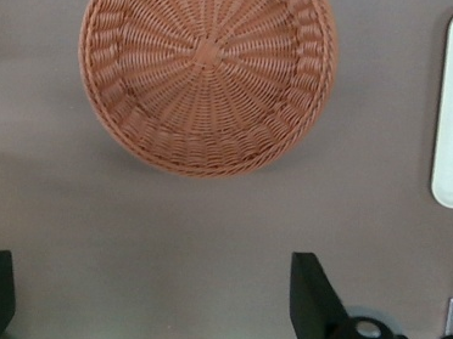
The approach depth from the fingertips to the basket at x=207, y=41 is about 43 centimetres.
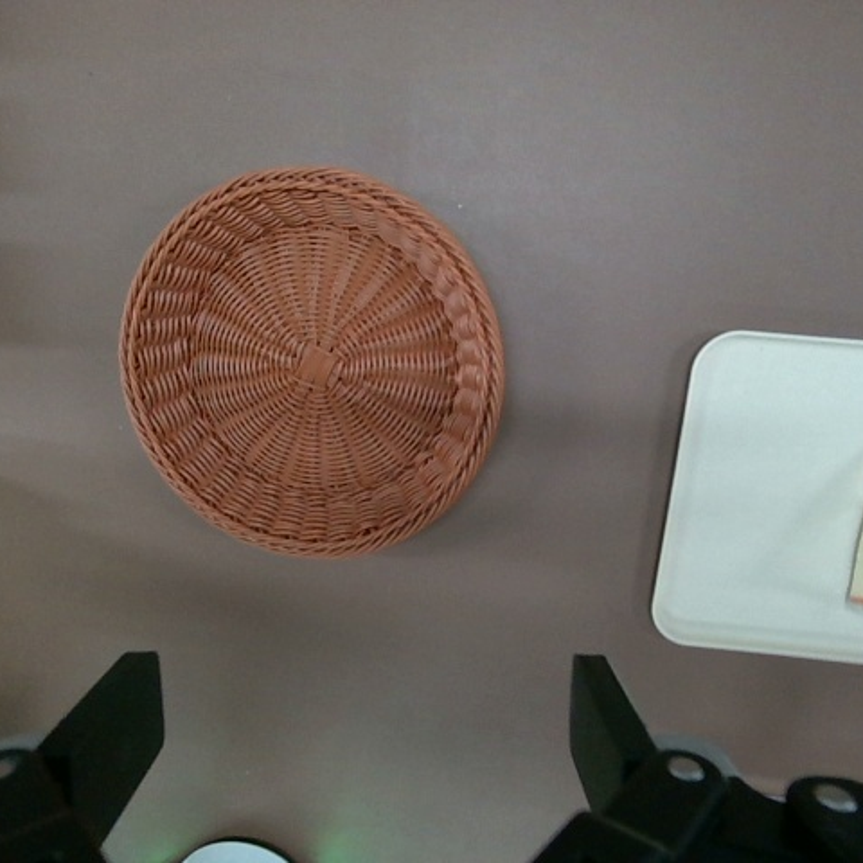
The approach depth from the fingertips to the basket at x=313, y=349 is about 41 centimetres.
